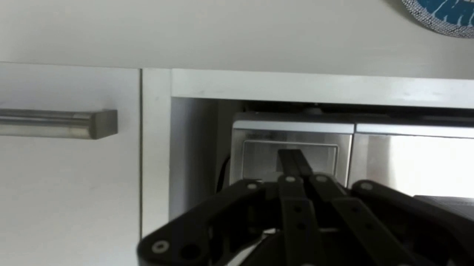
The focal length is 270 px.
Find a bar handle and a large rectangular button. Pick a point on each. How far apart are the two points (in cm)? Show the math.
Bar handle: pixel (100, 125), depth ≈ 16.1 cm
Large rectangular button: pixel (259, 156), depth ≈ 19.3 cm
Gap across the image ≈ 9.9 cm
Depth gap = 19.3 - 16.1 = 3.2 cm
Total distance = sqrt(gap across the image^2 + depth gap^2) = sqrt(9.9^2 + 3.2^2) = 10.4 cm
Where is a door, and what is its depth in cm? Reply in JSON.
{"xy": [410, 163], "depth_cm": 19.3}
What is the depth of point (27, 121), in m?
0.151
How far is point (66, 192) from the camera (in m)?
0.191
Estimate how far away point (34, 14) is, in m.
0.514
